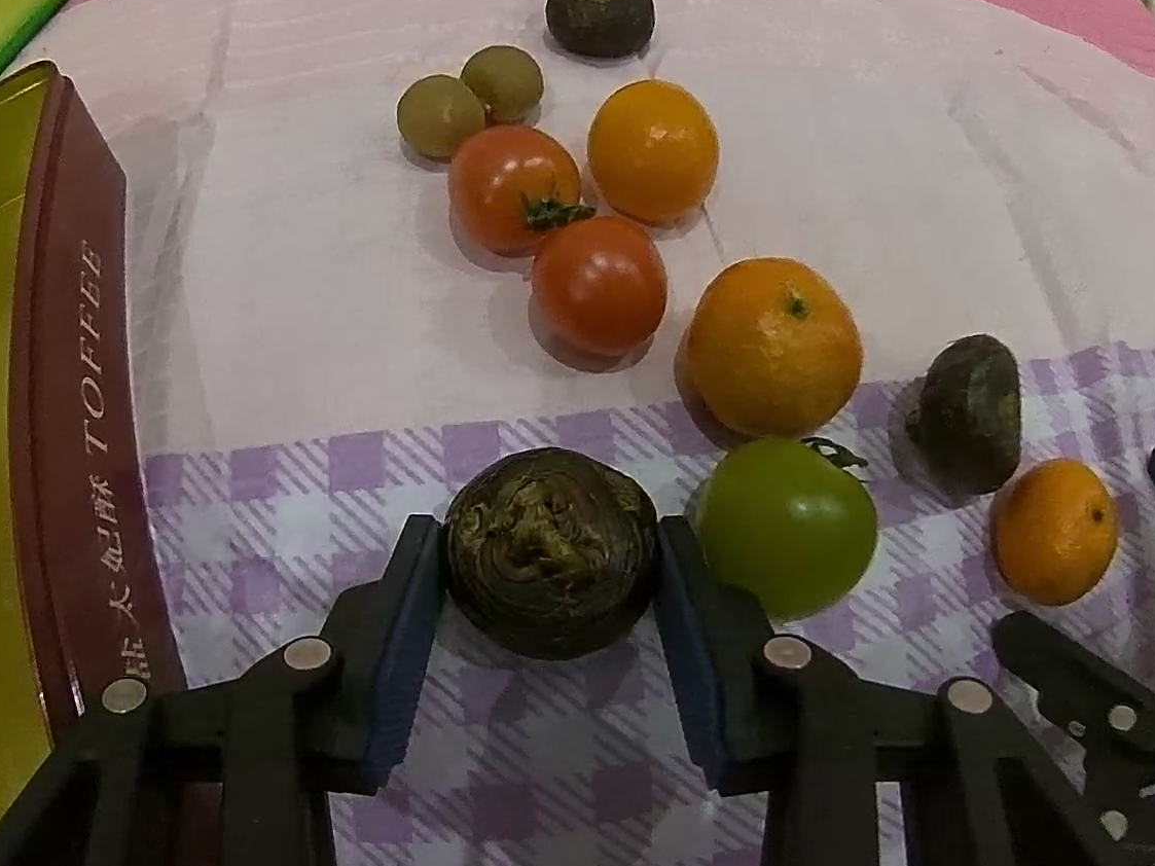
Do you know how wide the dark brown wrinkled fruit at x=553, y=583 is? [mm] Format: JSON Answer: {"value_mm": 37}
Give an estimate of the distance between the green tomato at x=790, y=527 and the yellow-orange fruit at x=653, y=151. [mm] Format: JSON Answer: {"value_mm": 93}
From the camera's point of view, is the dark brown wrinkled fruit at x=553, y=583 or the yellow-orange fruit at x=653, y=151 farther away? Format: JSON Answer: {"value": "yellow-orange fruit"}
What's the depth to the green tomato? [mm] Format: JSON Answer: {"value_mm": 106}
